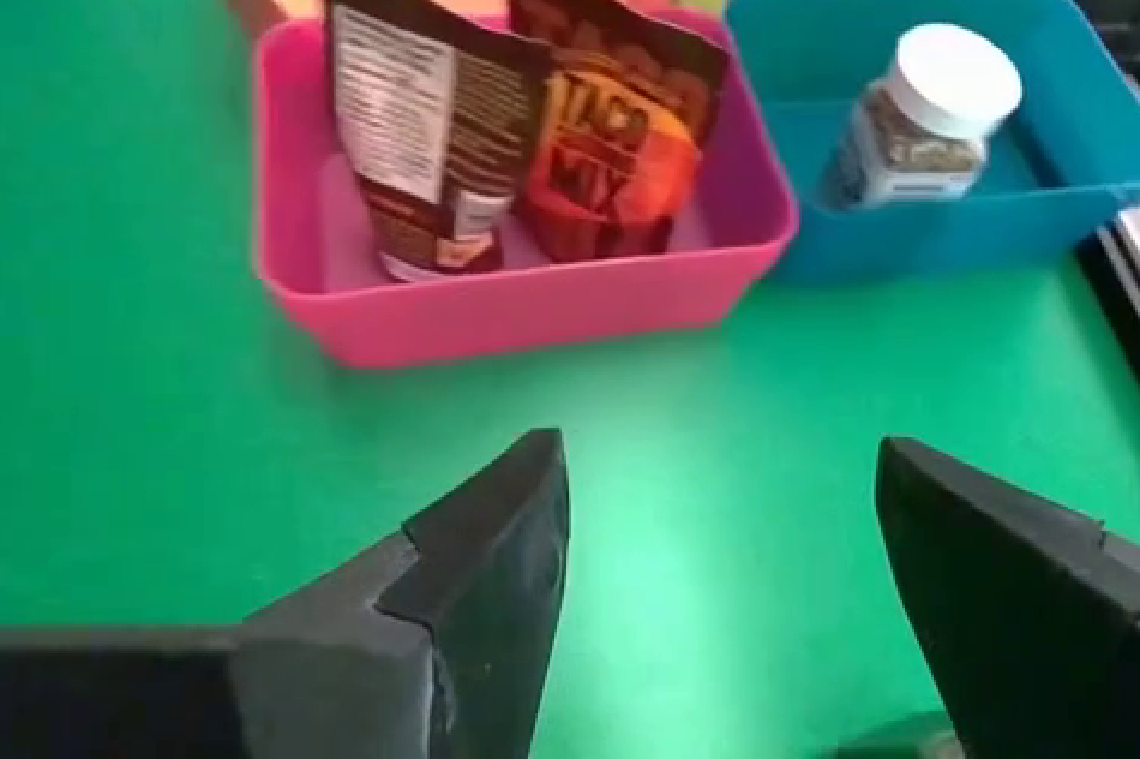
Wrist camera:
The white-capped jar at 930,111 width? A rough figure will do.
Probably around 50 mm.
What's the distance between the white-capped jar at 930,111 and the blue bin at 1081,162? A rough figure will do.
It's about 160 mm.
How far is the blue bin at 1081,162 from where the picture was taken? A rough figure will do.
It's about 382 mm away.
